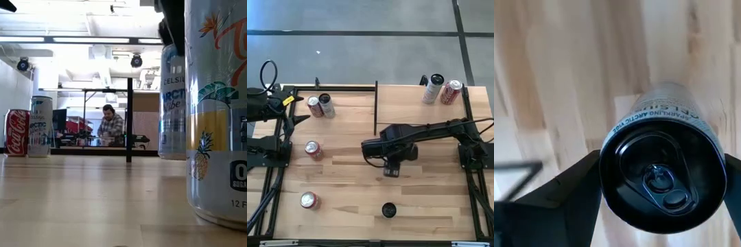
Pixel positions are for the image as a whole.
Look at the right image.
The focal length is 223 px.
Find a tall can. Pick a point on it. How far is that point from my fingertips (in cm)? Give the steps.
Where the fingertips would meet: at (666, 160), depth ≈ 10.9 cm
Tall can: at (663, 162), depth ≈ 9.1 cm
Ahead = object depth - fingertip depth = 9.1 - 10.9 = -1.8 cm
Right of the fingertips ≈ -0.3 cm
Down from the fingertips ≈ -0.2 cm
Straight-line distance = sqrt(ahead^2 + right^2 + down^2) = sqrt((-1.8)^2 + (-0.3)^2 + (-0.2)^2) = 1.8 cm
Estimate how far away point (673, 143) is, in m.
0.09
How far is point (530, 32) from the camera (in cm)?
23.9
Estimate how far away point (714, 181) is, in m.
0.09
